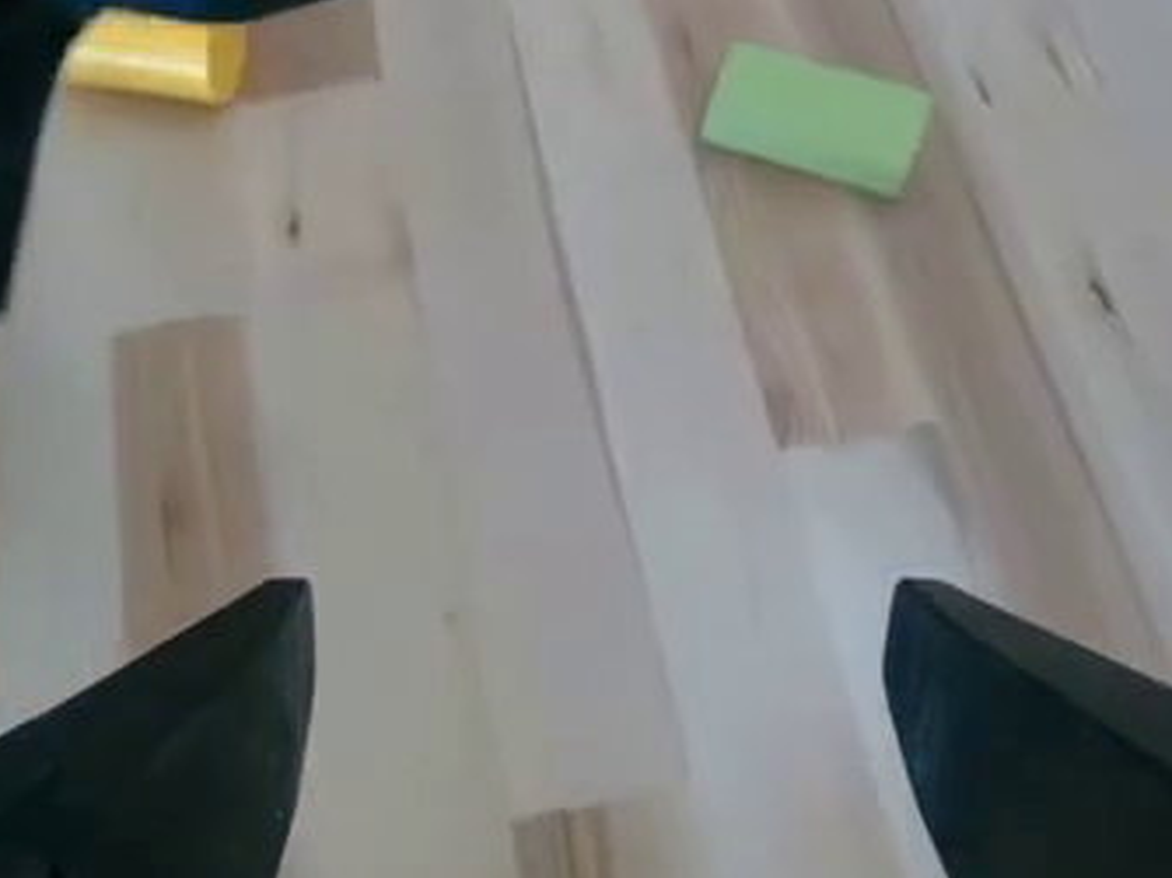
(1) Grasp planning: width of the green block?
Solution: Around 3.4 cm
(2) So how long's the green block?
Solution: Around 6.4 cm
(3) From the camera, how far is the green block?
Solution: Around 33.0 cm
